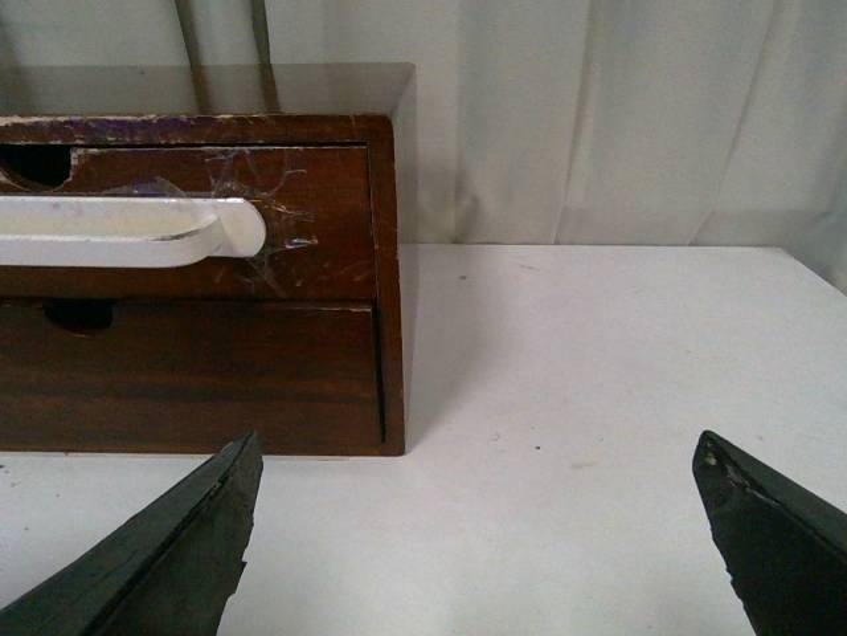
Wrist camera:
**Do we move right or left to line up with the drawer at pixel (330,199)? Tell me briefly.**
That's left.

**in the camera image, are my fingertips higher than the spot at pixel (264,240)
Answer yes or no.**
No.

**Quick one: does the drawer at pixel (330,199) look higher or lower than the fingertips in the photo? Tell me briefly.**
In the photo, the drawer at pixel (330,199) appears higher than the fingertips.

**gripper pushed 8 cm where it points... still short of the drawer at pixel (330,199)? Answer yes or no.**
yes

